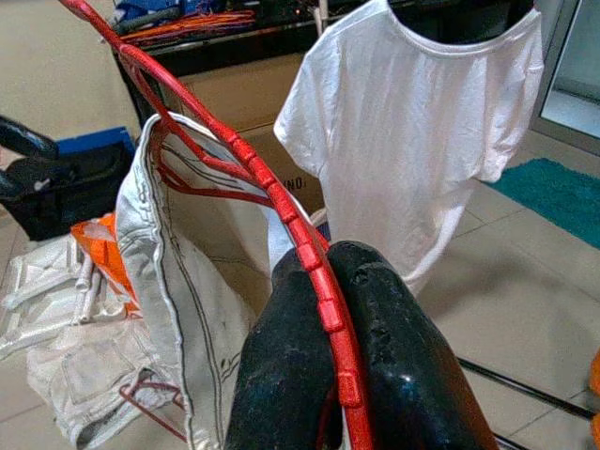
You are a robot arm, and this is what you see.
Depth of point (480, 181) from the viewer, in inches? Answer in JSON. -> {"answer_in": 26.4}
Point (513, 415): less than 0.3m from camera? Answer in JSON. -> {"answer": false}
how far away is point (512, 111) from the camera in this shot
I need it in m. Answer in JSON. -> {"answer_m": 0.599}
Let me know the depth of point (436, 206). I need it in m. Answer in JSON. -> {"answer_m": 0.692}
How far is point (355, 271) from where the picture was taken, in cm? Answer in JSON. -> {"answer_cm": 7.3}
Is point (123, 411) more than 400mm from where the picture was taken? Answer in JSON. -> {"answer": true}
